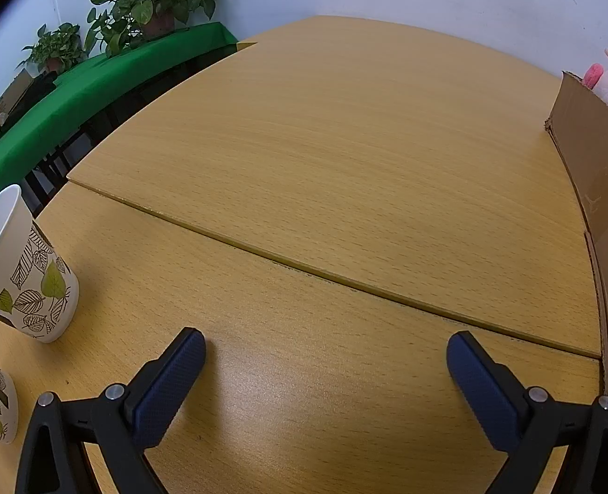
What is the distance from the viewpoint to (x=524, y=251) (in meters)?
0.121

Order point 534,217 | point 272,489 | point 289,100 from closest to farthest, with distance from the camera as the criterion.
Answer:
1. point 272,489
2. point 534,217
3. point 289,100

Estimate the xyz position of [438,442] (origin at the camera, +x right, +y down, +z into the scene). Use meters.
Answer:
(0.048, 0.072, 0.078)

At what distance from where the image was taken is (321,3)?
0.593 metres

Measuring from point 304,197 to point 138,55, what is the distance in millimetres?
765

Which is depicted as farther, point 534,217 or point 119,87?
point 119,87

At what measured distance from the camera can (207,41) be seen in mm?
707

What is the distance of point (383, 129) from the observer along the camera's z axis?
0.622ft

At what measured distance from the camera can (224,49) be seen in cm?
83.7

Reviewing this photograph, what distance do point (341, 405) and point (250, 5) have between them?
102.8 cm

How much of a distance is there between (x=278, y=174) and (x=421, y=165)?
0.290 ft

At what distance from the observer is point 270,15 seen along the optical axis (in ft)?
2.226

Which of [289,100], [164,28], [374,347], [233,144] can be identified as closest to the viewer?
[374,347]

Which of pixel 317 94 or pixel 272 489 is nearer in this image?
pixel 272 489

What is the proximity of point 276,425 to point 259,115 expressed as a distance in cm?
21.1

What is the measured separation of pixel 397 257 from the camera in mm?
125

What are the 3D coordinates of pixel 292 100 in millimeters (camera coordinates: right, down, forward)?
(-12, -126, 225)

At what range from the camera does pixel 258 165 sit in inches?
6.75

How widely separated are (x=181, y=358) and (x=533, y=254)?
0.171 meters

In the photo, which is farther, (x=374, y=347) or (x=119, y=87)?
(x=119, y=87)

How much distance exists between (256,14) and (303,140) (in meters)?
0.855

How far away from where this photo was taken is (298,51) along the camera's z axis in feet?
1.079

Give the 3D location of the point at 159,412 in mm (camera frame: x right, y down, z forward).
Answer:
(-42, 47, 65)
